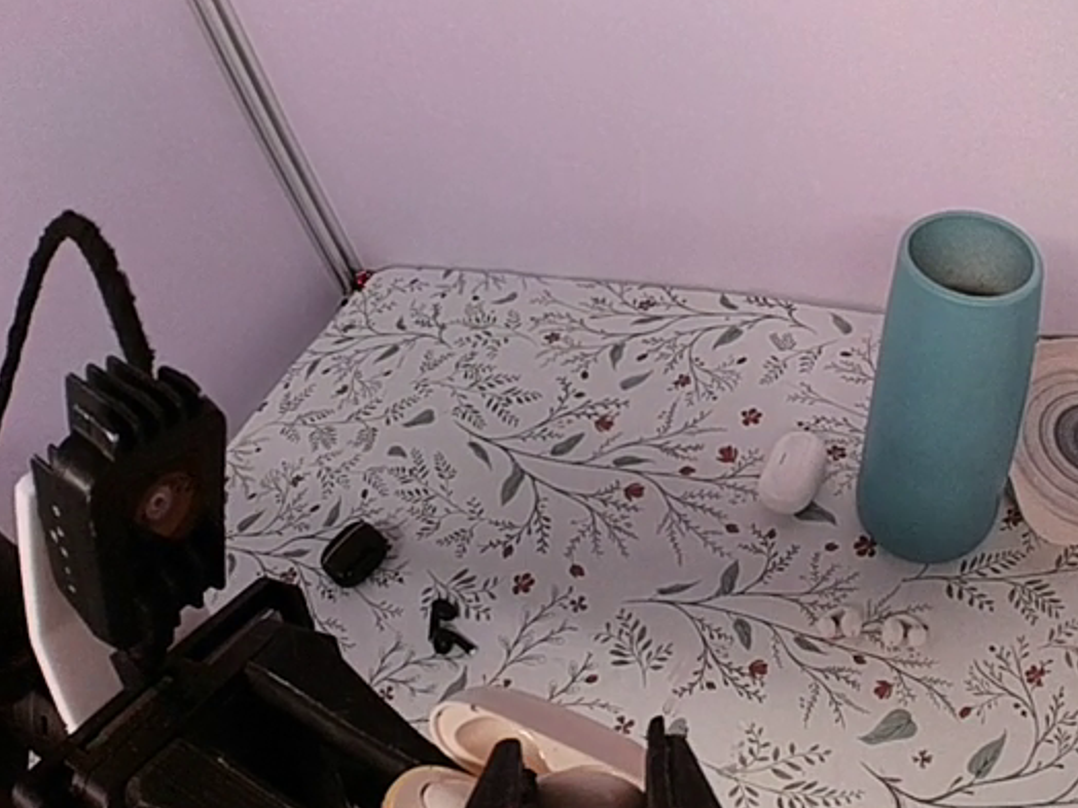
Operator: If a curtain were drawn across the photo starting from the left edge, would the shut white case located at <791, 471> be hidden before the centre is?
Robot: no
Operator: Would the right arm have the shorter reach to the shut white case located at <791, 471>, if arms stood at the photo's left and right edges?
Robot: yes
